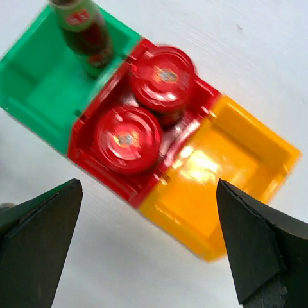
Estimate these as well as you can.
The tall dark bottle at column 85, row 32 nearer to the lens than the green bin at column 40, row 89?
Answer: yep
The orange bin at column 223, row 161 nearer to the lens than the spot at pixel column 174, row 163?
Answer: nope
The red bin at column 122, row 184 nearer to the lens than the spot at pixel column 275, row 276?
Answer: nope
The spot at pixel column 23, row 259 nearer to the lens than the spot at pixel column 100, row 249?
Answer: yep
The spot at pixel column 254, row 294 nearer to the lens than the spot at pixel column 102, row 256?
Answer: yep
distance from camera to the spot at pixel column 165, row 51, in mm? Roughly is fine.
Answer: 246 mm
